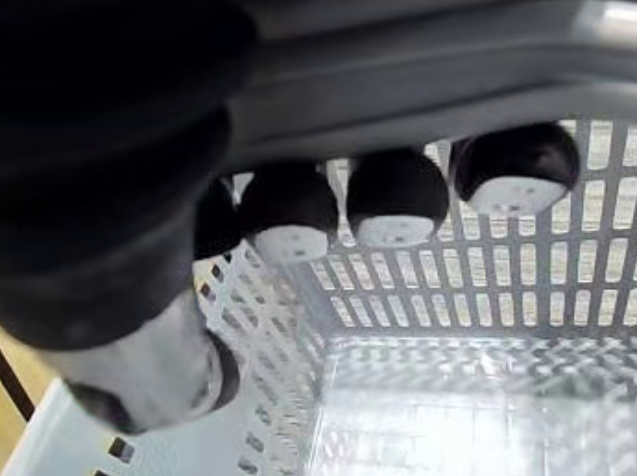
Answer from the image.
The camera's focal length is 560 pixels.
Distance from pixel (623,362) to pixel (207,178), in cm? Around 33 cm, point to point.
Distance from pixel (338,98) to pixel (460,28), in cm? Around 2 cm, point to point.
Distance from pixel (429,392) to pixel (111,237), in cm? Around 33 cm, point to point.
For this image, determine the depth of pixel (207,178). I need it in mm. Depth: 66 mm.
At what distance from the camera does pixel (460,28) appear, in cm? The camera is 7 cm from pixel (460,28).
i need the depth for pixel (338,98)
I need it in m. It's about 0.08 m away.
